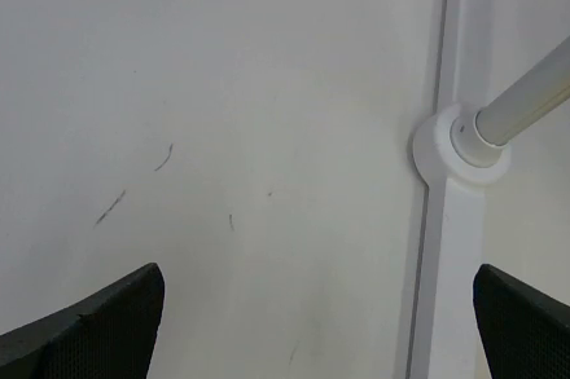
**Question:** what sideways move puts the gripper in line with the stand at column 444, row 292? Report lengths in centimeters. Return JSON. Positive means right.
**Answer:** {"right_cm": 6.8}

